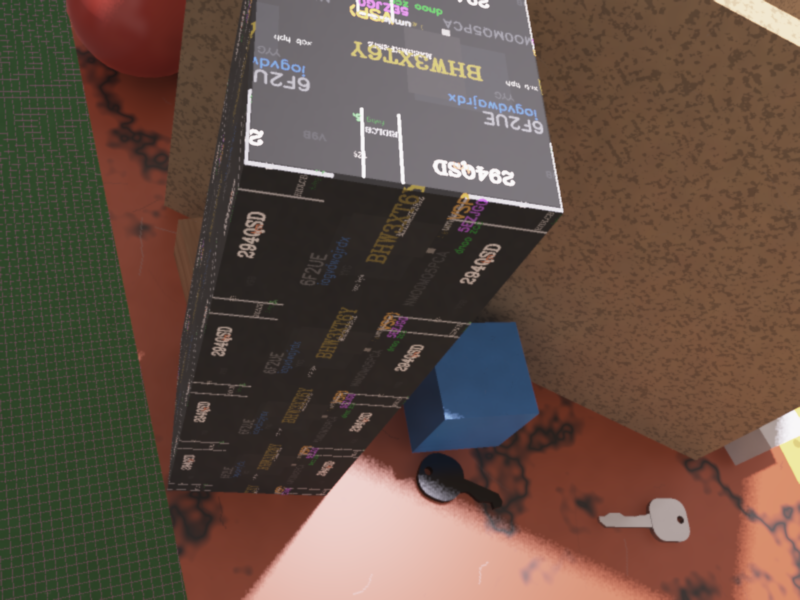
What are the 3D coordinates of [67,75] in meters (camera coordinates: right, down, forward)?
(-0.535, -0.361, 1.305)

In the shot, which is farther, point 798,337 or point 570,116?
point 798,337

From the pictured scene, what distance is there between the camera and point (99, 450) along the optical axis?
41.09 inches

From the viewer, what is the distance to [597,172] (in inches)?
11.43

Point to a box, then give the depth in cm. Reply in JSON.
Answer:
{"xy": [352, 227], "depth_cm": 17.1}

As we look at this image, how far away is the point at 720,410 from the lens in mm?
380

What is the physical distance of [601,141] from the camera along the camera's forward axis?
279mm

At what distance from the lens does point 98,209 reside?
1.208 m

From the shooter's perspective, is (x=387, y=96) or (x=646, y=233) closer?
(x=387, y=96)

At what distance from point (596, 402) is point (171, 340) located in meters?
0.210

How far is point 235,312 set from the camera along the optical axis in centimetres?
20.1

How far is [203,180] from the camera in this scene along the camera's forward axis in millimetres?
371

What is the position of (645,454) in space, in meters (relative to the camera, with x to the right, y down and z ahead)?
(0.125, 0.079, 0.414)

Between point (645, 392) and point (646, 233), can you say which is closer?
point (646, 233)

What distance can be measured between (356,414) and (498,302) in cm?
12.4

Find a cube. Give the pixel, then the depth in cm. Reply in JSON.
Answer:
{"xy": [473, 393], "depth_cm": 34.8}

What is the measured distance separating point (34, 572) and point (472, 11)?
38.08 inches

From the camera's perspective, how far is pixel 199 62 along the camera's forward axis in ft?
1.024

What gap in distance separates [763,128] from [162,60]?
28.0 centimetres
